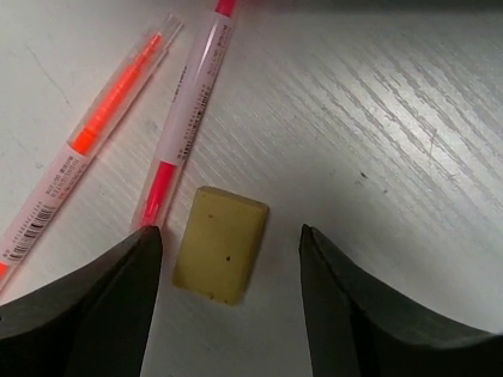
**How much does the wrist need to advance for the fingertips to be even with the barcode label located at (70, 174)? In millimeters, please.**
Only counting the approach direction, the barcode label located at (70, 174) is forward of the fingertip plane by 22 mm.

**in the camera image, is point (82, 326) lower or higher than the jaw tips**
In the camera image, point (82, 326) appears lower than the jaw tips.

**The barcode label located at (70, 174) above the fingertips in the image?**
Yes.

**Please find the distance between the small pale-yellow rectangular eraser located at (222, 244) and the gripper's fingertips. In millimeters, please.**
The separation between the fingertips and the small pale-yellow rectangular eraser located at (222, 244) measures 3 mm.

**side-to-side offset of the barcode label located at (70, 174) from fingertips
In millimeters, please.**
The side-to-side move that centers the gripper on the barcode label located at (70, 174) is 55 mm to the left.

